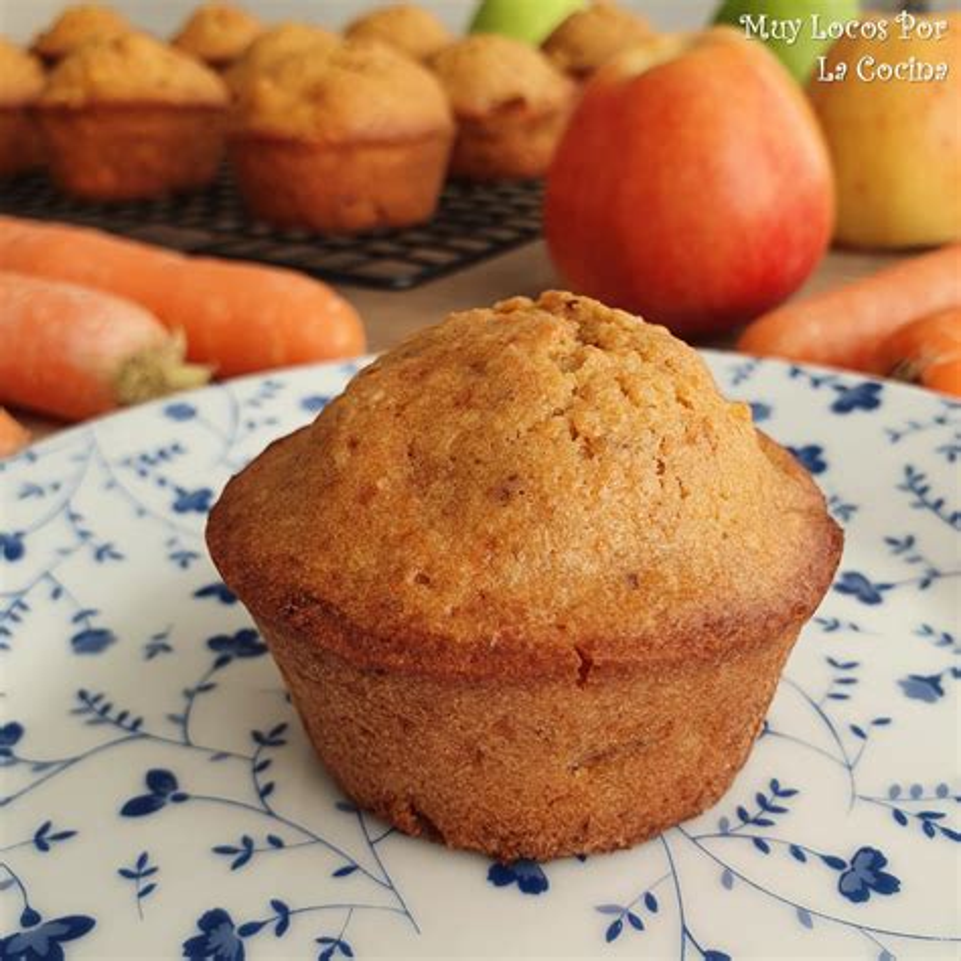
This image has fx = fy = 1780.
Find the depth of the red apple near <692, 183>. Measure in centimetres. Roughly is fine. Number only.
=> 46
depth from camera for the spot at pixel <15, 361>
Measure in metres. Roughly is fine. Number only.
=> 0.45
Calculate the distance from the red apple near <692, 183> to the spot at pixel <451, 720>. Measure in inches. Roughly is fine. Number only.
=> 8
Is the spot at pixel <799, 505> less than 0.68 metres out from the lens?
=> Yes
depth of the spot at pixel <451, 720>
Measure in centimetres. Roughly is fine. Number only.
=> 31
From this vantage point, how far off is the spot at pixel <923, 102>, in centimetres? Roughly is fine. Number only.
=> 52
